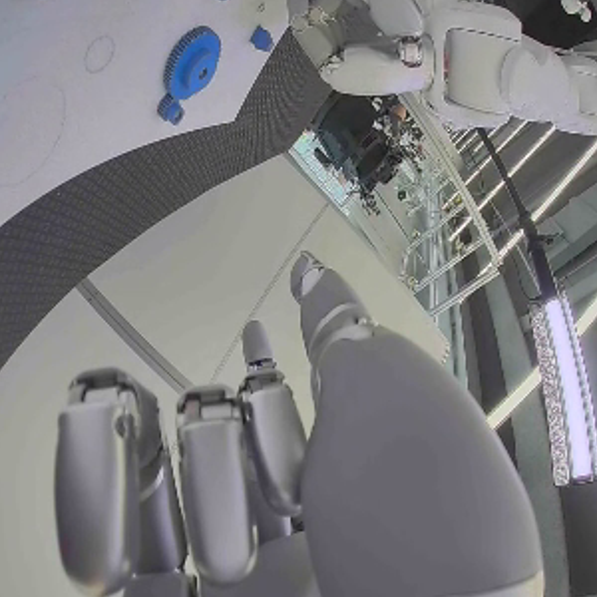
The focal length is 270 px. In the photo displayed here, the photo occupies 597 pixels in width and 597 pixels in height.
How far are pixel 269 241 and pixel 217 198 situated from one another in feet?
0.928

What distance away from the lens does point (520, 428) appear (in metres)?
1.732

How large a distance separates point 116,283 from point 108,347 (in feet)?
0.542

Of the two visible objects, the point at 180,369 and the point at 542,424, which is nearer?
the point at 180,369

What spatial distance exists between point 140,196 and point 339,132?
1.681 m

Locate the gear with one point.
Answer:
(188, 56)

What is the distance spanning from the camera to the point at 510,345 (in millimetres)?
2197

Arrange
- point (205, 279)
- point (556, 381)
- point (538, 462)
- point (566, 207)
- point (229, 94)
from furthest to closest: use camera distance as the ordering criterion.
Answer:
point (566, 207), point (538, 462), point (205, 279), point (556, 381), point (229, 94)

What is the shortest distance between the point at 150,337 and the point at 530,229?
3.841ft

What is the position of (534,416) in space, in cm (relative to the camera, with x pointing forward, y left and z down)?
(166.4, -206.7, 74.2)

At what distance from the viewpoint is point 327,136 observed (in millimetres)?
1715

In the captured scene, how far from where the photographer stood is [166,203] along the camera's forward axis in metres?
0.375

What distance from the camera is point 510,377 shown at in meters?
2.030

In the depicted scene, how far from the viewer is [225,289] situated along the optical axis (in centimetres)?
106.9

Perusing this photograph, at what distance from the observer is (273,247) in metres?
1.251

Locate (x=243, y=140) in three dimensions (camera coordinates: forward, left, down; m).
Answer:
(0.461, 0.100, -0.228)

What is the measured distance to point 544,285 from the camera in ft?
1.664

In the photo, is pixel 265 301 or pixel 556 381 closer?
pixel 556 381
